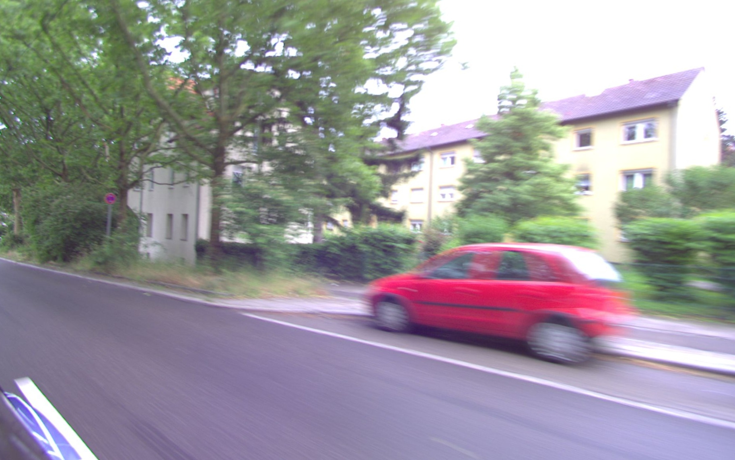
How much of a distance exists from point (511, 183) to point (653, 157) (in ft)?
43.9

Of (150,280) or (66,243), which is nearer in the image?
(150,280)

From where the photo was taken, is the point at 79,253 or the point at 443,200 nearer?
the point at 79,253

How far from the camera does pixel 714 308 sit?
357 inches

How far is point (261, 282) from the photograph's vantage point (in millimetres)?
9767

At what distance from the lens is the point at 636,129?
1044 inches

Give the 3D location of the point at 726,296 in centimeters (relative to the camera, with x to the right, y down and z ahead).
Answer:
(901, 163, 1023)

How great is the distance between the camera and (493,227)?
1294 centimetres

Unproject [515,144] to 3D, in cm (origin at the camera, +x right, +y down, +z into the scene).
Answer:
(558, -314, 1521)

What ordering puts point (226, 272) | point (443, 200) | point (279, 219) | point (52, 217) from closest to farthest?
point (226, 272)
point (279, 219)
point (52, 217)
point (443, 200)

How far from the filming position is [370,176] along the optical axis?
15113 millimetres

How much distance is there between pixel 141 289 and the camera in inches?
424

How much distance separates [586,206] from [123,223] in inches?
712

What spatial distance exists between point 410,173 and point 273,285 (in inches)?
411

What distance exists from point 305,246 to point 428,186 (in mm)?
20164

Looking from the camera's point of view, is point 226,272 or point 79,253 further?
point 79,253

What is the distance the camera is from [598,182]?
24.5 meters

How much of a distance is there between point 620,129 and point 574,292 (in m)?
23.6

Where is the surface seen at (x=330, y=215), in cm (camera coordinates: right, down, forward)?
(-110, -43, 1188)

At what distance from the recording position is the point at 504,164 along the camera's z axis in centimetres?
1547

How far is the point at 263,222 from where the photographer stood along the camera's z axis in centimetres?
1119

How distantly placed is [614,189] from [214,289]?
2347 centimetres

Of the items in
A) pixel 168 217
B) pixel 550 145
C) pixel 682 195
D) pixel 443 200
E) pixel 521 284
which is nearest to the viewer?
pixel 521 284
